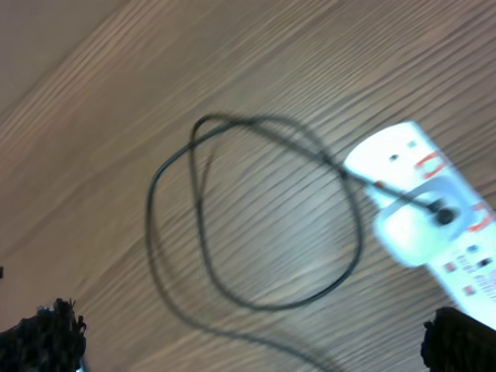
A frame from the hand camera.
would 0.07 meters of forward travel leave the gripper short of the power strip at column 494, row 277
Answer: yes
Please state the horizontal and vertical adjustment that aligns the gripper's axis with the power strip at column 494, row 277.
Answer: right by 0.179 meters; down by 0.101 meters
